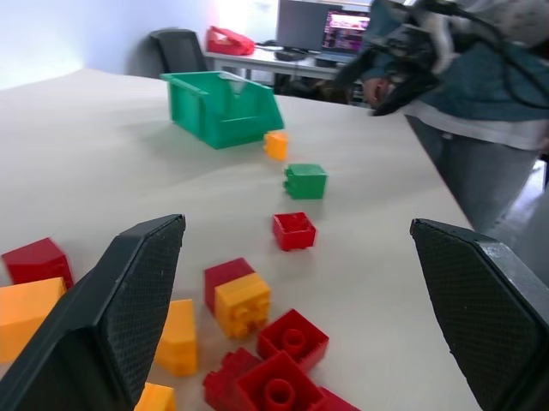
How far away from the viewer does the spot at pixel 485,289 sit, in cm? 6.9 cm
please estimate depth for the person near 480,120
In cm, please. 80.9 cm
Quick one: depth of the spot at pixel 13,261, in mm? 202 mm
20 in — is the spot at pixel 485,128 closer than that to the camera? No
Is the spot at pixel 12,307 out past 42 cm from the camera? No
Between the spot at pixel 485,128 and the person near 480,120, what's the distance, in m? 0.025 m
